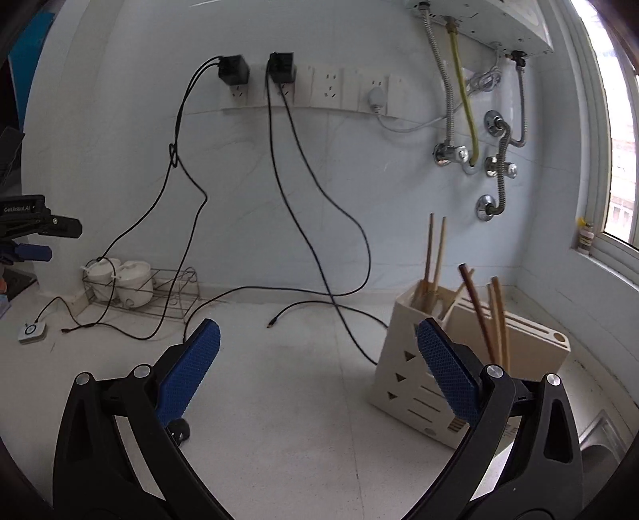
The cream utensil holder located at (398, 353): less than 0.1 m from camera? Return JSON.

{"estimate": false}

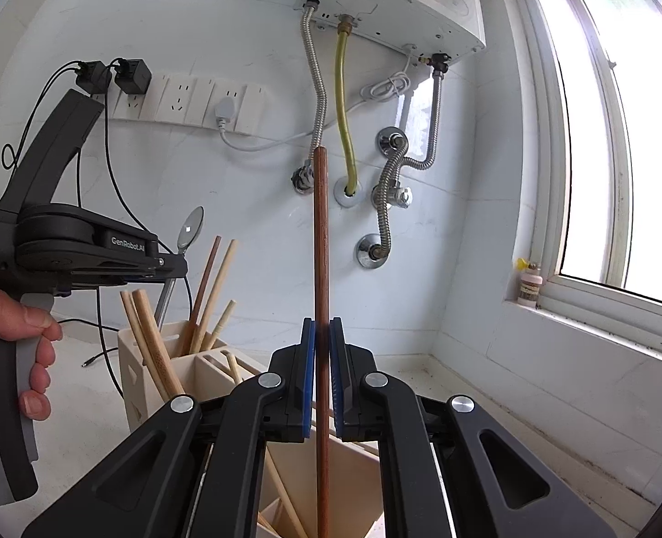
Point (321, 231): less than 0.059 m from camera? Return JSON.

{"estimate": false}

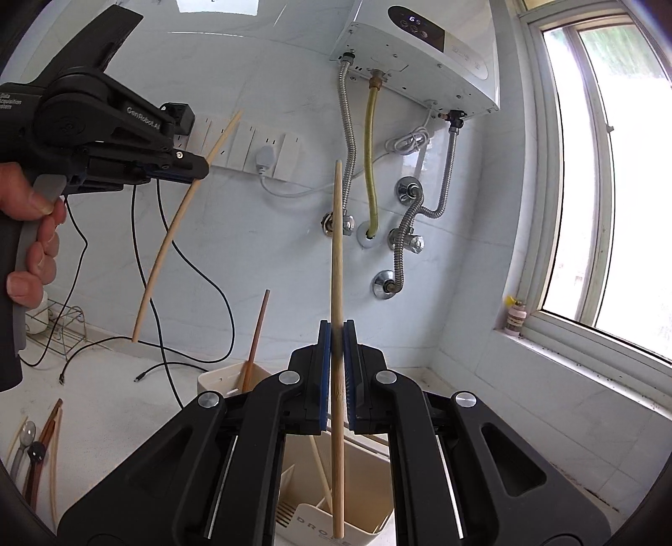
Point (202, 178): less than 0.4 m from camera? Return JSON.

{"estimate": true}

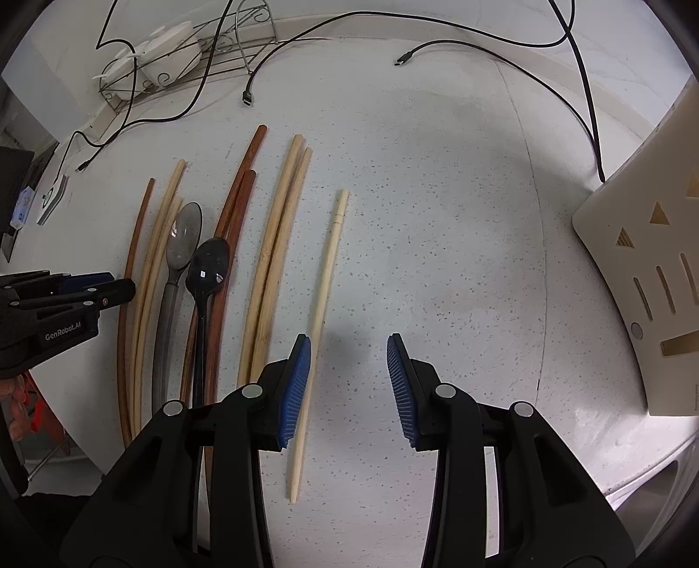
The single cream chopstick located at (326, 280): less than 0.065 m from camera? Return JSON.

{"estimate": false}

